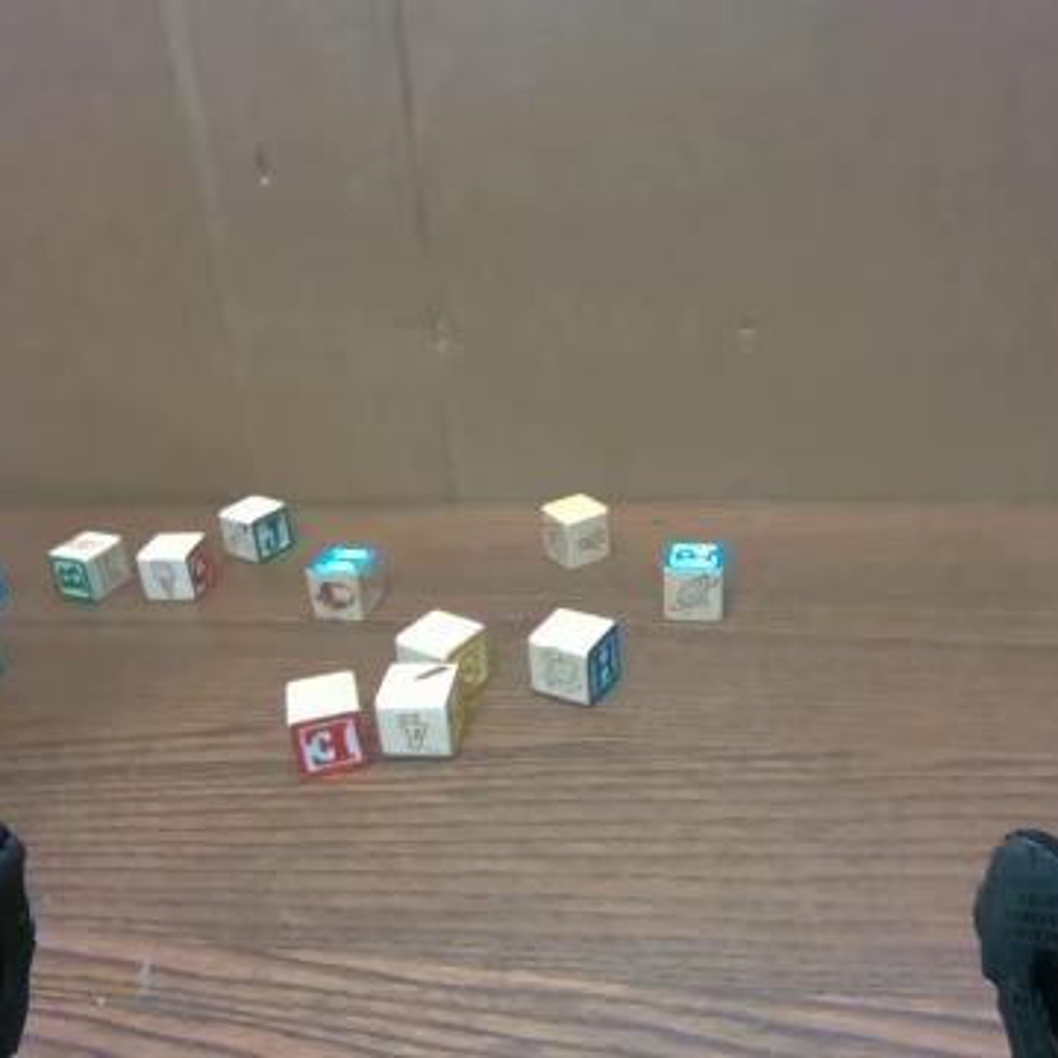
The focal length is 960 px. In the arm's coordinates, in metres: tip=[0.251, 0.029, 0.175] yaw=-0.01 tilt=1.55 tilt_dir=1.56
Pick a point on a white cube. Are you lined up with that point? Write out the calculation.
White cube: at (421, 703)
Spot straight below the gripper: below the picture
Offset right in the picture ≈ -0.057 m
Offset up in the picture ≈ 0.254 m
Picture right, in the arm's axes = (cos(yaw), sin(yaw)) = (cos(-0.01), sin(-0.01)) = (1.000, -0.010)
Picture up, in the arm's axes = (-sin(yaw), cos(yaw)) = (0.010, 1.000)
Move = offset right * picture right + offset up * picture up = -0.057 * (1.000, -0.010) + 0.254 * (0.010, 1.000) = (-0.054, 0.255) m
Goal = tip + move = (0.251, 0.029) + (-0.054, 0.255) = (0.197, 0.284) m
Length of the move = sqrt((-0.054)^2 + 0.255^2) = 0.261 m
Lined up (within 0.02 m)? 0.261 >= 0.02, so no
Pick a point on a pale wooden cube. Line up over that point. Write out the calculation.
Pale wooden cube: at (577, 636)
Spot straight below the gripper: below the picture
Offset right in the picture ≈ 0.010 m
Offset up in the picture ≈ 0.298 m
Picture right, in the arm's axes = (cos(yaw), sin(yaw)) = (cos(-0.01), sin(-0.01)) = (1.000, -0.010)
Picture up, in the arm's axes = (-sin(yaw), cos(yaw)) = (0.010, 1.000)
Move = offset right * picture right + offset up * picture up = 0.010 * (1.000, -0.010) + 0.298 * (0.010, 1.000) = (0.013, 0.298) m
Goal = tip + move = (0.251, 0.029) + (0.013, 0.298) = (0.264, 0.327) m
Length of the move = sqrt(0.013^2 + 0.298^2) = 0.298 m
Already lined up (within 0.02 m)? 0.298 >= 0.02, so no
